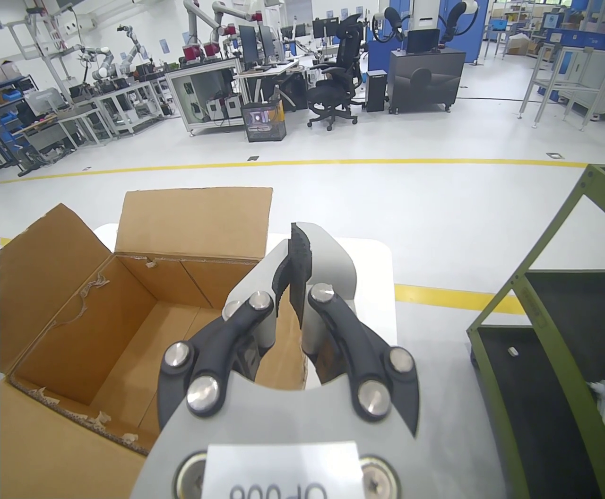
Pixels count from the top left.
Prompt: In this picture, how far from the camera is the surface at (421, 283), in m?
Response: Around 1.158 metres

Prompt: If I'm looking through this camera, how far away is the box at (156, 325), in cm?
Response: Around 46.2 centimetres

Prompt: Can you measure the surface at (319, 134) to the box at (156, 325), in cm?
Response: Around 284.1 centimetres

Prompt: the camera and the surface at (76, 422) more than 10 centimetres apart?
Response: Yes

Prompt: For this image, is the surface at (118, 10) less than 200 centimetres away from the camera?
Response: No

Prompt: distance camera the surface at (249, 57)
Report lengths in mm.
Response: Around 2599 millimetres

